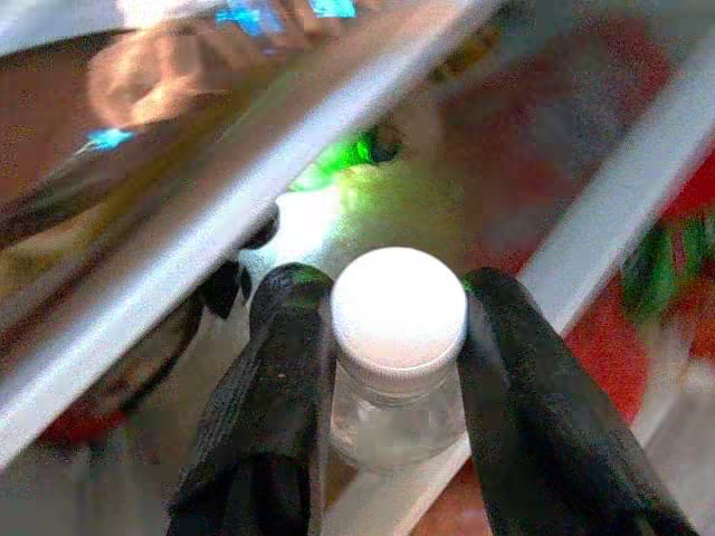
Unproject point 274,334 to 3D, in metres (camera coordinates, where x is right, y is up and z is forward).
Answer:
(-0.014, -0.011, 0.072)

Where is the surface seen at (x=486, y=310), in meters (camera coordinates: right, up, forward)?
(0.022, -0.008, 0.079)

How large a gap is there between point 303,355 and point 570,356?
0.132 ft

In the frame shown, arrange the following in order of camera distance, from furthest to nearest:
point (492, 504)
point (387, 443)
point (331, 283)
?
1. point (387, 443)
2. point (331, 283)
3. point (492, 504)

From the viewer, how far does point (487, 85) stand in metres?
0.350

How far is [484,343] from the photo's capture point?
3.04 inches

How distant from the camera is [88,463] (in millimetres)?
280

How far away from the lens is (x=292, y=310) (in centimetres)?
7.8

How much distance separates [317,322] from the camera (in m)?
0.076

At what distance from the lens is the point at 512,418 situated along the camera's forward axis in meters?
0.064

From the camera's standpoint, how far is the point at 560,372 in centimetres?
6.4

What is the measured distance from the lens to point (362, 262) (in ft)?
0.312

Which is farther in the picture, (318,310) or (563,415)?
(318,310)

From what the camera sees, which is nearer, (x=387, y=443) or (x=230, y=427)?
(x=230, y=427)

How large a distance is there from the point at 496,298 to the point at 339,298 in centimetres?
3.0

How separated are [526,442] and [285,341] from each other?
0.037 meters

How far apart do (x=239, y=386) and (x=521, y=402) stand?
0.127 ft

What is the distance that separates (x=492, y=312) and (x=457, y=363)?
0.021 meters

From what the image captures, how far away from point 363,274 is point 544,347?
38 millimetres

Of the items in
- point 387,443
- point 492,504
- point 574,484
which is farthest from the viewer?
point 387,443

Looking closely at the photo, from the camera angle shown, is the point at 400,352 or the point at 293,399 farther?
the point at 400,352

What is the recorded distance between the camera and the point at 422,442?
120mm

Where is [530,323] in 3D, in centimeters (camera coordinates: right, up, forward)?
(2.7, -0.9, 7.4)
